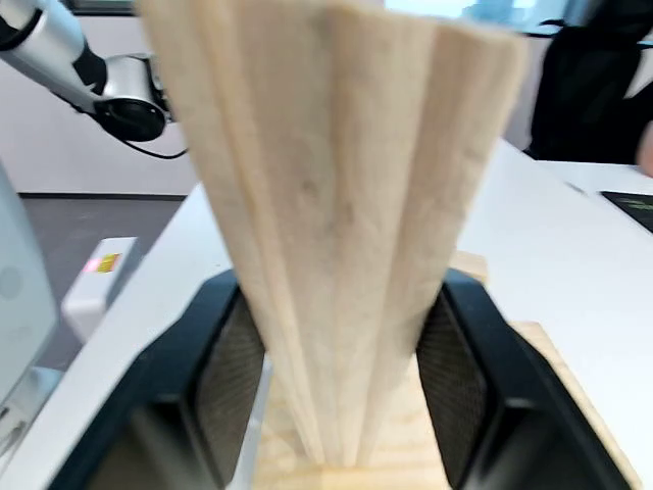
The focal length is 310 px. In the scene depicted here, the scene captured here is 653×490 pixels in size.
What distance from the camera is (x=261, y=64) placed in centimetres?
4.1

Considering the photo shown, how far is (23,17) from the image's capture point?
0.25m

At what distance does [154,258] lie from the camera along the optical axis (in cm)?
36.8

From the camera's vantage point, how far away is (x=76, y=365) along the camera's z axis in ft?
0.83

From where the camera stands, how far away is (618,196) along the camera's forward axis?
0.55m

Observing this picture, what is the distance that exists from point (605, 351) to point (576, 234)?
0.22 meters

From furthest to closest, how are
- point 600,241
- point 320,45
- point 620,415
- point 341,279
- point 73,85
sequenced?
point 600,241
point 73,85
point 620,415
point 341,279
point 320,45

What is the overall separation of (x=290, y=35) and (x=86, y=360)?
0.32 metres

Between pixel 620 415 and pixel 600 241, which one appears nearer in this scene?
pixel 620 415

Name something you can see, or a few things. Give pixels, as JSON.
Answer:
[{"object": "leg", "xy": [337, 225]}]

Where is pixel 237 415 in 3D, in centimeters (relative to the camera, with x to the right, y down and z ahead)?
(-2.0, 3.3, 6.6)

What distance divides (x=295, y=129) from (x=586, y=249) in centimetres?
49.8

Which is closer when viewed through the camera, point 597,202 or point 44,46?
point 44,46

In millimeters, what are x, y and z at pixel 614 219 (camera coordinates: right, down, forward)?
(441, -63, 480)

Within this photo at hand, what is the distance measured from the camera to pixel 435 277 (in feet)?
0.21

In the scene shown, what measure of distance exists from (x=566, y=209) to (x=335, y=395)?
1.866 ft

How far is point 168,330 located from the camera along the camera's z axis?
5.9 cm

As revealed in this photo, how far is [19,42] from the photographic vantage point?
0.25m
